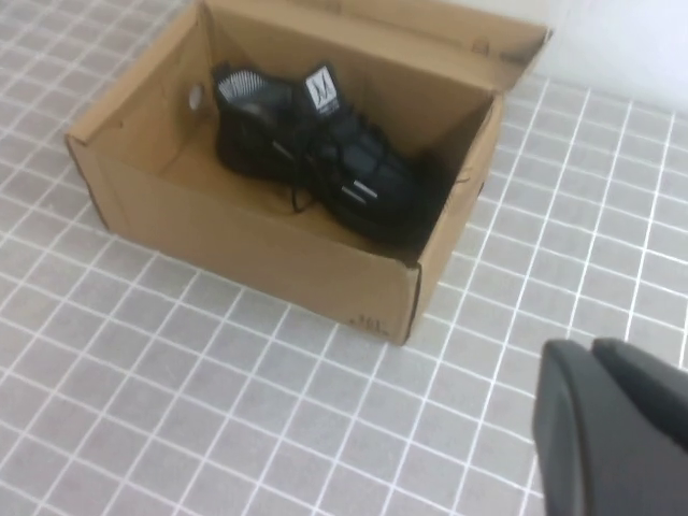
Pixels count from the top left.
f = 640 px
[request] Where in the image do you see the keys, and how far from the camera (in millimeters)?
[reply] The camera can't see the keys from here.
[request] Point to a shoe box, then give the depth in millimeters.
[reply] x=270, y=253, 533 mm
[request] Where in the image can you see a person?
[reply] I don't see the person anywhere in the frame.
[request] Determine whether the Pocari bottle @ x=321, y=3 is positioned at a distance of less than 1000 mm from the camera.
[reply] The camera can't see the Pocari bottle from here.
